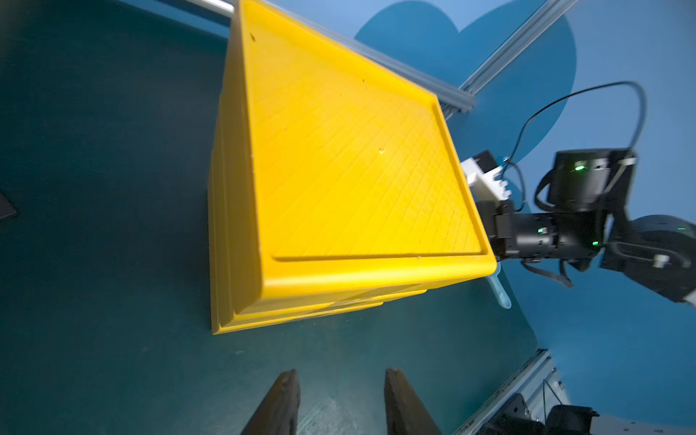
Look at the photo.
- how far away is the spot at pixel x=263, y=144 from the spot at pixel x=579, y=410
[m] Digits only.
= 0.588
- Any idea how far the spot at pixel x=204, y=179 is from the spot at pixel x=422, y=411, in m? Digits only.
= 0.341
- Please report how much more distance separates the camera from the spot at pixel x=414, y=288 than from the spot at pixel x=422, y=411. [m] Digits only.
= 0.130
